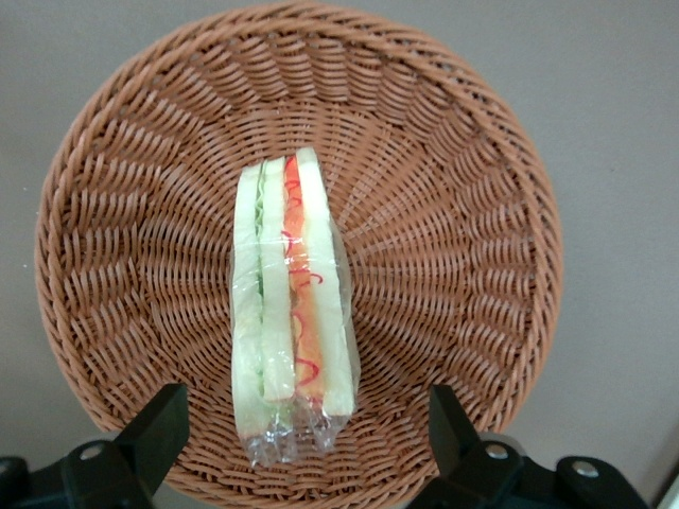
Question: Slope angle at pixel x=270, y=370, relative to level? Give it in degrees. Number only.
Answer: 36

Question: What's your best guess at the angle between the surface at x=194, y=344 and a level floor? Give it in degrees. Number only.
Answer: 3

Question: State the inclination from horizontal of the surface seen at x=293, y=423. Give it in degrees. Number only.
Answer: 16

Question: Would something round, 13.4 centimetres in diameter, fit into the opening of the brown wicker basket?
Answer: Yes.

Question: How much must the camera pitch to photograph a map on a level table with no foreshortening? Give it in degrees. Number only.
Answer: 8

